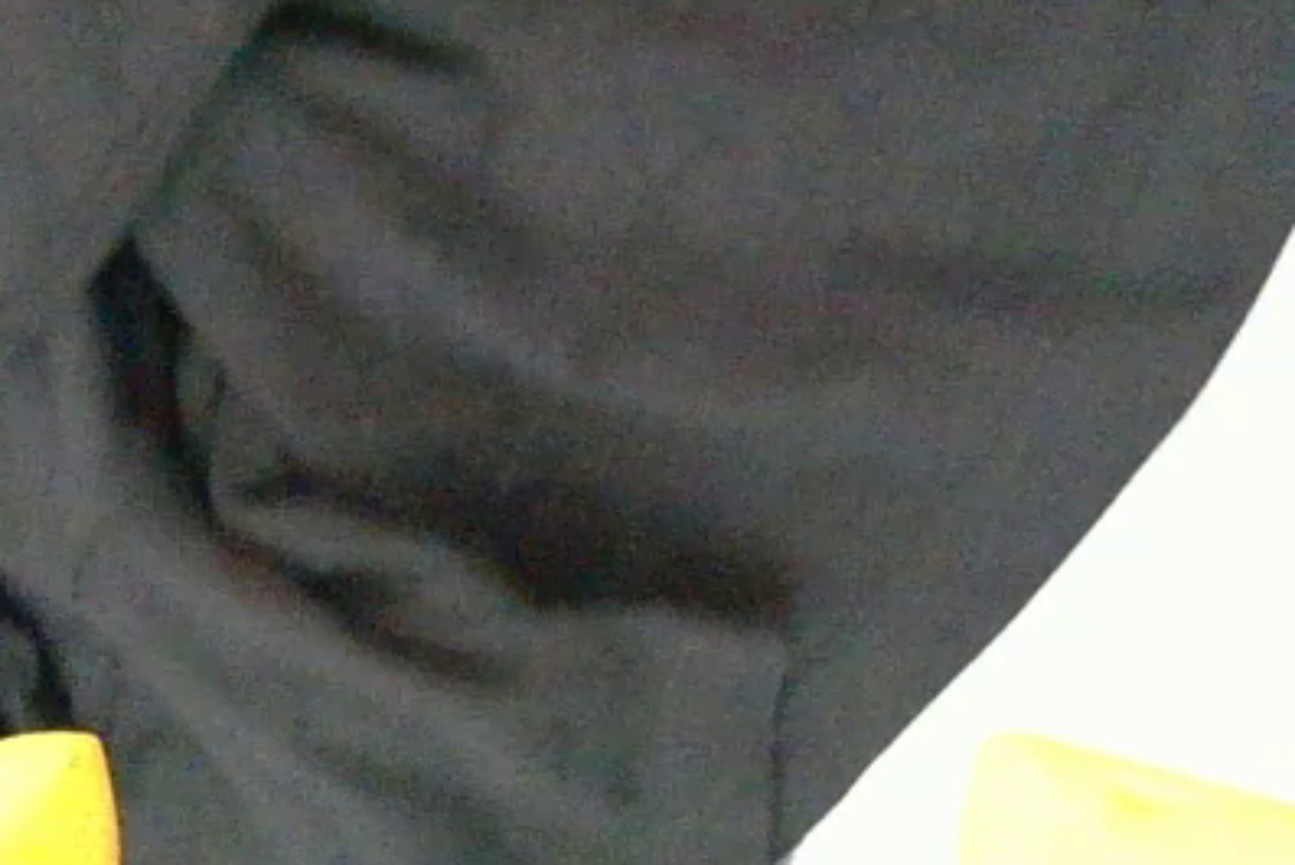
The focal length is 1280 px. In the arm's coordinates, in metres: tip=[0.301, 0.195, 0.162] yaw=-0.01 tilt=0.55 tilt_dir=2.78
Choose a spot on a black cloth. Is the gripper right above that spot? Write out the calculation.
Black cloth: pixel (490, 190)
Going straight down, the gripper lands at: (962, 318)
Gap right in the picture ≈ -0.090 m
Gap up in the picture ≈ 0.014 m
Picture right, in the arm's axes = (cos(yaw), sin(yaw)) = (cos(-0.01), sin(-0.01)) = (1.000, -0.010)
Picture up, in the arm's axes = (-sin(yaw), cos(yaw)) = (0.010, 1.000)
Move = gap right × picture right + gap up × picture up = -0.090 × (1.000, -0.010) + 0.014 × (0.010, 1.000) = (-0.090, 0.015) m
Goal = tip + move = (0.301, 0.195) + (-0.090, 0.015) = (0.211, 0.210) m
Distance to move = √((-0.090)² + 0.015²) = 0.091 m
Lined up (within 0.02 m)? 0.091 ≥ 0.02, so no
